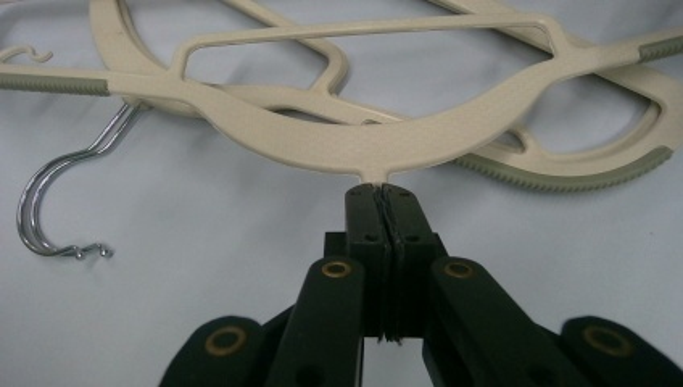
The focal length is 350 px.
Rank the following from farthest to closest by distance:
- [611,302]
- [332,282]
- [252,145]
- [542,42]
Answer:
[542,42]
[611,302]
[252,145]
[332,282]

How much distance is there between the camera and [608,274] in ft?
0.438

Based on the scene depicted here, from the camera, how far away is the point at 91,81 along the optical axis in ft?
0.420

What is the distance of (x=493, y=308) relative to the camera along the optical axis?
6.0 cm

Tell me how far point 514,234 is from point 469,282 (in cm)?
8.6

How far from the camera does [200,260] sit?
0.150 m

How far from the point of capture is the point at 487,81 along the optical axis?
0.517ft

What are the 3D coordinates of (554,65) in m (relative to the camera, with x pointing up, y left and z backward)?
(0.042, -0.070, -0.113)

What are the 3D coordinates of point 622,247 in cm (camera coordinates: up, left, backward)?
(-2.1, -11.0, -13.5)

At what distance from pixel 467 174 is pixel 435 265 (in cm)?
8.5

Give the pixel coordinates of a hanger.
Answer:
[355, 145]

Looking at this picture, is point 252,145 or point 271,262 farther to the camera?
point 271,262

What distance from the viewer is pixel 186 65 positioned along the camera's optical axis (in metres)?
0.162

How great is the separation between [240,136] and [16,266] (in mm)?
135

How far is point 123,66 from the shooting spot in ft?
0.560

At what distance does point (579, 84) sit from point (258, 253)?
0.158m

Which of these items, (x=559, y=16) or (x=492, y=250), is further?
(x=559, y=16)

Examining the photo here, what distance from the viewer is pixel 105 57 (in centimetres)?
17.2
